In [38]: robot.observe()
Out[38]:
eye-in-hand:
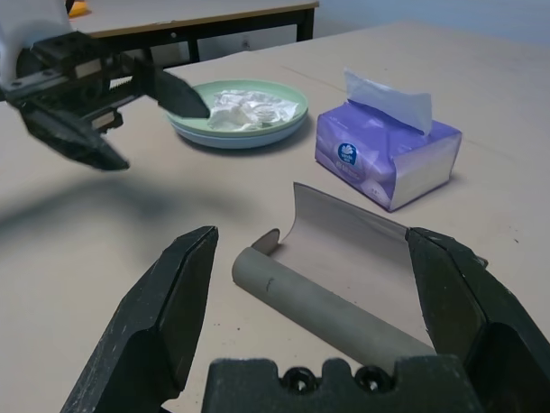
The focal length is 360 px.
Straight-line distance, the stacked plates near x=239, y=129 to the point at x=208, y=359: 271 mm.
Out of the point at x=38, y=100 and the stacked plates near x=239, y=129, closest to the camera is the point at x=38, y=100.
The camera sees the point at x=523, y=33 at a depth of 1183 mm.
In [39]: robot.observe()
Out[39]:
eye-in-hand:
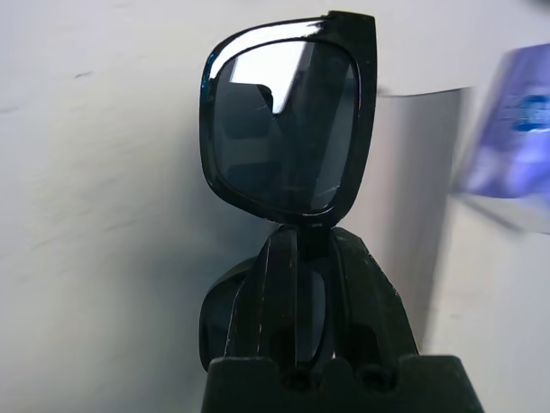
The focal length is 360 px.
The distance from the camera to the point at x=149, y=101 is 156 mm.
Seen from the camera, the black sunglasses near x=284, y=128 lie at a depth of 109 mm.
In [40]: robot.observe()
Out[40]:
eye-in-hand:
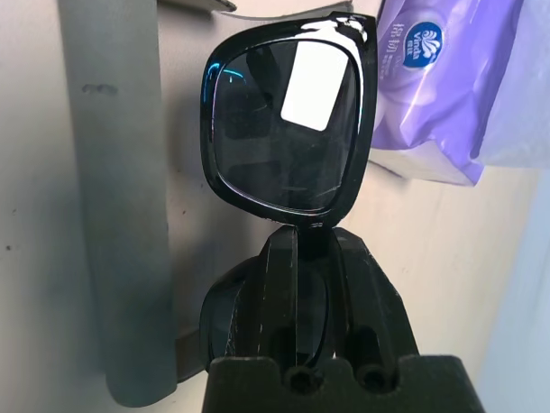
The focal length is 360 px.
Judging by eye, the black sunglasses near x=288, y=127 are 107 mm from the camera.
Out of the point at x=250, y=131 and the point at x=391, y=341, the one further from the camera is the point at x=250, y=131.
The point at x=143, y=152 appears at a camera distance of 110 mm.
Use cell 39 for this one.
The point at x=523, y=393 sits 398 mm from the camera.
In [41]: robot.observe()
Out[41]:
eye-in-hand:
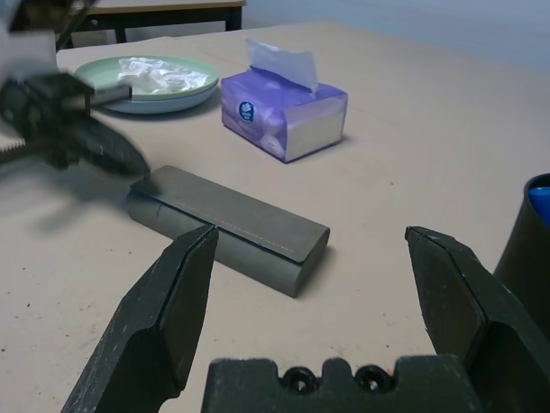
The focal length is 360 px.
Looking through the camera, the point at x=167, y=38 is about 790 mm away.
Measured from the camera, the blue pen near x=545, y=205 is 153 mm away.
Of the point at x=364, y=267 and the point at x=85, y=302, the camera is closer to the point at x=85, y=302.
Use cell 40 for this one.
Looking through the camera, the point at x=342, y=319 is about 83 mm away.
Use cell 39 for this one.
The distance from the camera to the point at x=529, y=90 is 231 mm.
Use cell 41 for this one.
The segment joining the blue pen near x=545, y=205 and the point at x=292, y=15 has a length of 1832 mm.
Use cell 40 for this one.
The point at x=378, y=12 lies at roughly 220 mm from the camera.
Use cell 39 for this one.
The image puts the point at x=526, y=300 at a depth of 359 mm.
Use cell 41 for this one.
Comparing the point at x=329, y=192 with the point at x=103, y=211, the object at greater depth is the point at x=329, y=192.
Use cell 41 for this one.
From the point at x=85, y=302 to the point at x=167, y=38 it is 730 mm.
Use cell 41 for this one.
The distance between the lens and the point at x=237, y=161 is 376 mm.
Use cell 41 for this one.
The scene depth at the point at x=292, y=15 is 1727 mm.
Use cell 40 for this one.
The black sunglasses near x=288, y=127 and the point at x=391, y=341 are 66 mm apart.
